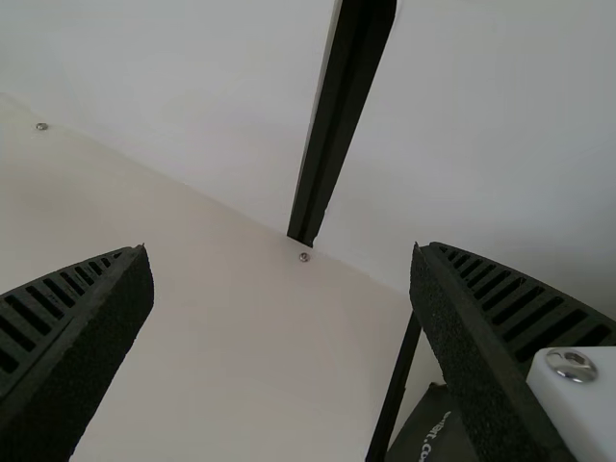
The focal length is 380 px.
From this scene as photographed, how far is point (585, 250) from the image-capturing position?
0.334m

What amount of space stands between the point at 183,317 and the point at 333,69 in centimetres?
31.7

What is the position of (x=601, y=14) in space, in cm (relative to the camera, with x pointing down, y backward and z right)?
(-12.0, -21.0, 16.3)

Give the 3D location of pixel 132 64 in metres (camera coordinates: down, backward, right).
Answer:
(-0.182, -0.413, -0.195)

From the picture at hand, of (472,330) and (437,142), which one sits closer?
(472,330)

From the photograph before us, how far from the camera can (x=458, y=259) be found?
100 millimetres

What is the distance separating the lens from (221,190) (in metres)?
0.513

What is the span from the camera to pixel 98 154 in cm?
54.6

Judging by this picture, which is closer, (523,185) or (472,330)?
(472,330)

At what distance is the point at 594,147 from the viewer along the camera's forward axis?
0.867 ft

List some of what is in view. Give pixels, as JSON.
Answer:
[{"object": "bag", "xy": [438, 428]}]

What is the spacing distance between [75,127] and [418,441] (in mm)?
611

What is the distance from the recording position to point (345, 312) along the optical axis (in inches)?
18.92

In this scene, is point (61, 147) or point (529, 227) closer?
point (529, 227)

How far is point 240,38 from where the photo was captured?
32.6cm

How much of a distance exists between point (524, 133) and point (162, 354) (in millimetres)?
409

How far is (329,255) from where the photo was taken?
20.46 inches
